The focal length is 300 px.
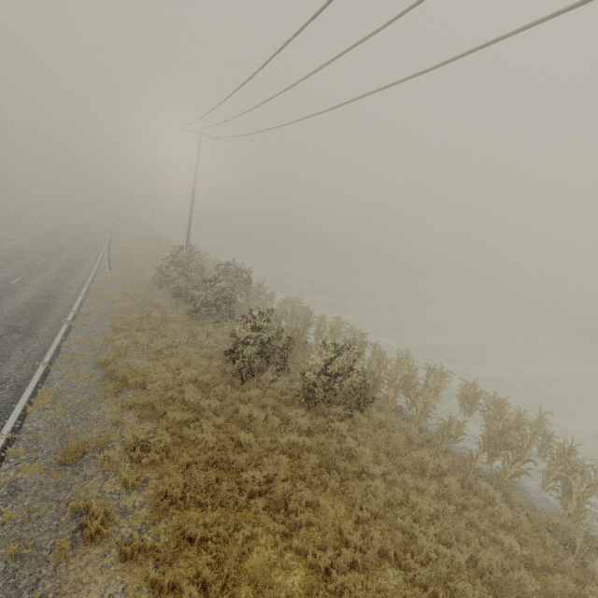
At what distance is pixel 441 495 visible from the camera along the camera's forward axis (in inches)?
342

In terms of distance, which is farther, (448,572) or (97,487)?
(97,487)

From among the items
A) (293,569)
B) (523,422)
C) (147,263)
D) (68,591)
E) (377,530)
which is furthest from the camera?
(147,263)

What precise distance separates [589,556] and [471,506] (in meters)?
2.51

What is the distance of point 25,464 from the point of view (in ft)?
23.8

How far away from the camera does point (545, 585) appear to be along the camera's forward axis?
6531 mm

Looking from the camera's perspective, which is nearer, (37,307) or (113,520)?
(113,520)

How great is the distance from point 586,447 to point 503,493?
7633 millimetres

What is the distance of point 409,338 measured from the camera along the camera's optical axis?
23.5 metres

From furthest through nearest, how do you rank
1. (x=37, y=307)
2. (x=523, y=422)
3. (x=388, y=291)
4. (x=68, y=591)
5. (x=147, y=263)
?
(x=388, y=291), (x=147, y=263), (x=37, y=307), (x=523, y=422), (x=68, y=591)

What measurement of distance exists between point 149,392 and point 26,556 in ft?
17.5

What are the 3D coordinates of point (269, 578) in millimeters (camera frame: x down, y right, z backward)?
(5685, -598, -6074)

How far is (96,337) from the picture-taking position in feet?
46.3

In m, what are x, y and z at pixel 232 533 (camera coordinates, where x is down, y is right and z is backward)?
(5.34, -1.52, -6.79)

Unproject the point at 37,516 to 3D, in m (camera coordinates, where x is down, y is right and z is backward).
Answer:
(4.56, -5.48, -6.27)

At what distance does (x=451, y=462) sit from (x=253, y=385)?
24.3 feet

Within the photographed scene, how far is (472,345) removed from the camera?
81.2 ft

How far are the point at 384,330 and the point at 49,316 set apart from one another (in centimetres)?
2172

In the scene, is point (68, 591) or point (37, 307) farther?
point (37, 307)

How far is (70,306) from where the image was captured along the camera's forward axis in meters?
16.7

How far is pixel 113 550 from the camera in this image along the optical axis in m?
5.91

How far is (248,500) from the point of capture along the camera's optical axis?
7637 millimetres
